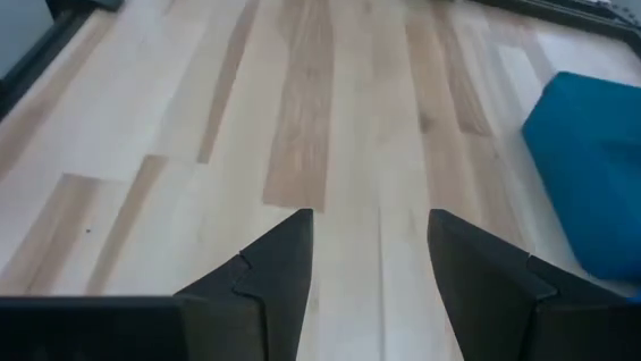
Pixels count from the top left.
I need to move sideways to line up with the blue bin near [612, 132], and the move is 30.0 cm right.
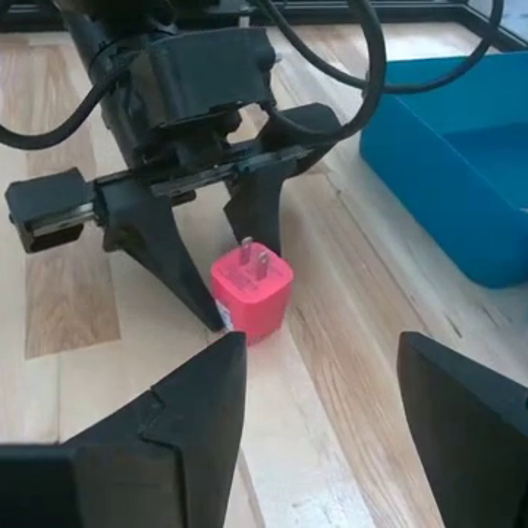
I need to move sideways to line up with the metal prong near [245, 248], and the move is 2.8 cm left.
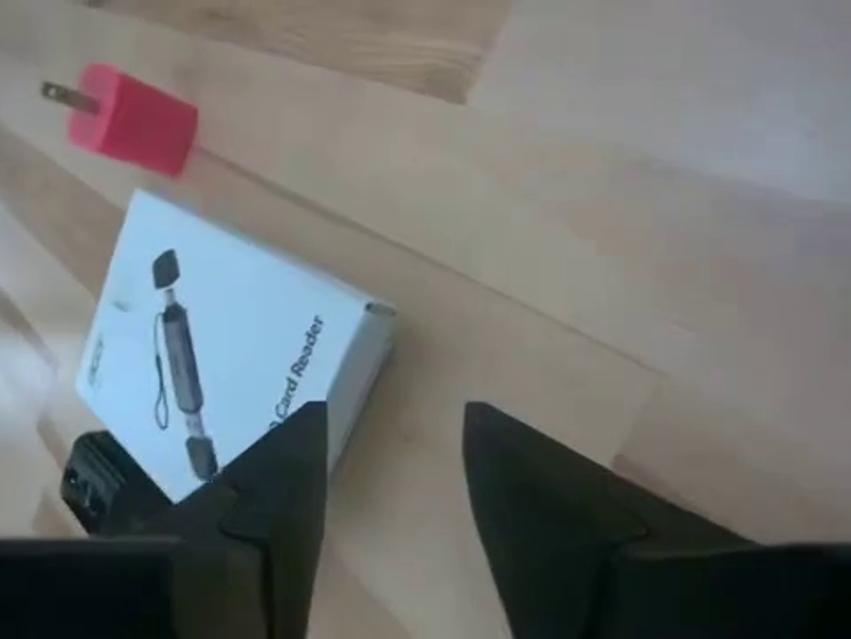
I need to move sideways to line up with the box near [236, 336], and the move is 4.2 cm left.
